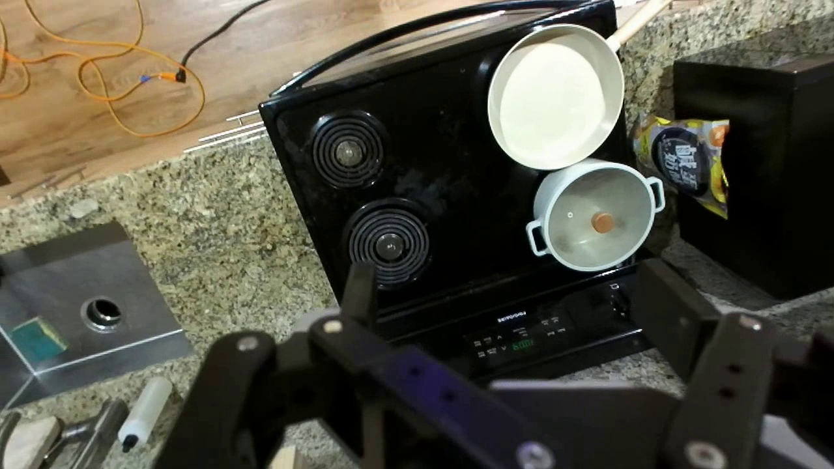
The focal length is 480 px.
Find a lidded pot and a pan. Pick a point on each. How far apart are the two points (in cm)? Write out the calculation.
Lidded pot: pixel (596, 222), depth ≈ 101.2 cm
Pan: pixel (554, 98), depth ≈ 101.0 cm
Offset in the image plane ≈ 27.8 cm
Depth offset = 101.2 - 101.0 = 0.2 cm
Straight-line distance = sqrt(offset in the image plane^2 + depth offset^2) = sqrt(27.8^2 + 0.2^2) = 27.8 cm
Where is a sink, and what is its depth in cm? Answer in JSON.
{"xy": [72, 287], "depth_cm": 119.3}
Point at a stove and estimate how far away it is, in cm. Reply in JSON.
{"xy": [449, 189], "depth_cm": 107.3}
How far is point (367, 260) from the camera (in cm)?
110.1
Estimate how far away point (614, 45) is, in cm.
94.8
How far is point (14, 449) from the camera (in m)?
1.093
